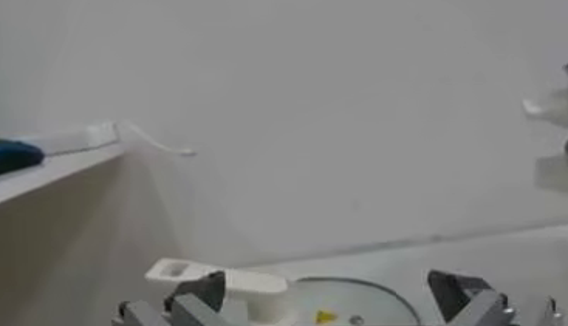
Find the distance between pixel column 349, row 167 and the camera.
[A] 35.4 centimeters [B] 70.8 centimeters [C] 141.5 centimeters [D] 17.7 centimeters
[B]
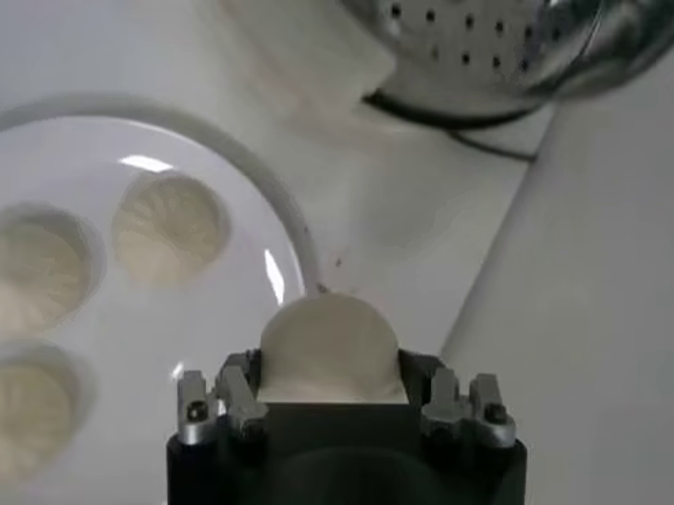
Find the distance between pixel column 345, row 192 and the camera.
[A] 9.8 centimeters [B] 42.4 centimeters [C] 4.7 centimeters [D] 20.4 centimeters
[B]
